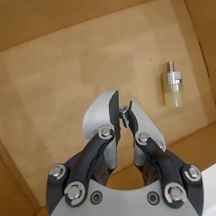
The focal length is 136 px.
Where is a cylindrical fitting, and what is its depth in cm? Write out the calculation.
Pixel: (172, 89)
Edges: (169, 61), (175, 107)
Apparent span = sqrt((175 - 169)^2 + (107 - 61)^2) = 46 px
Real span: about 6.1 cm
Distance = focal length * real span / apparent span = 136 * 6.1 / 46 = 18.0 cm
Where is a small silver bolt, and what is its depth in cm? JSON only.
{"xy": [124, 116], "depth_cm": 12.8}
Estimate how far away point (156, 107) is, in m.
0.19
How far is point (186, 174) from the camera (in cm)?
7.0
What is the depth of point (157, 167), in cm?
7.4
